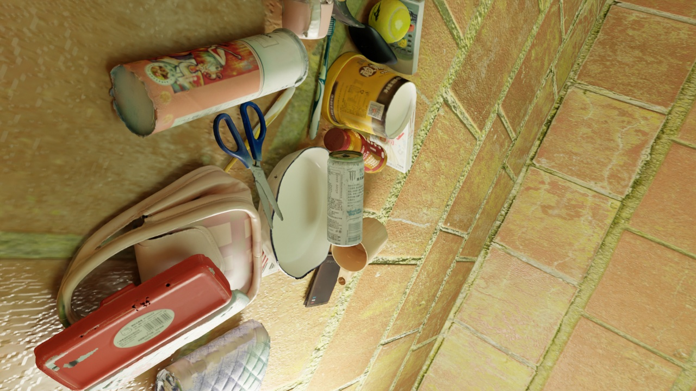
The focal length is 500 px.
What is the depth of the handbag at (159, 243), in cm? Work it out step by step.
Edges: (62, 278), (261, 250)
Actual size ≈ 23.8 cm
Apparent size = √((261 − 62)² + (278 − 250)²) = 201 px
Depth = focal length × actual size ÷ apparent size = 500 × 23.8 ÷ 201 = 59.2 cm
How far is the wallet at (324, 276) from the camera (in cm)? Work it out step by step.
Edges: (330, 252), (309, 307)
Actual size ≈ 12.6 cm
Apparent size = √((330 − 309)² + (307 − 252)²) = 59 px
Depth = focal length × actual size ÷ apparent size = 500 × 12.6 ÷ 59 = 106.8 cm
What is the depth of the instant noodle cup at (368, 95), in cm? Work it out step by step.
Edges: (325, 82), (415, 104)
Actual size ≈ 14.4 cm
Apparent size = √((415 − 325)² + (104 − 82)²) = 93 px
Depth = focal length × actual size ÷ apparent size = 500 × 14.4 ÷ 93 = 77.4 cm
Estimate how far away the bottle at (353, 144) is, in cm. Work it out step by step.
Edges: (326, 131), (385, 166)
Actual size ≈ 11.9 cm
Apparent size = √((385 − 326)² + (166 − 131)²) = 69 px
Depth = focal length × actual size ÷ apparent size = 500 × 11.9 ÷ 69 = 86.2 cm
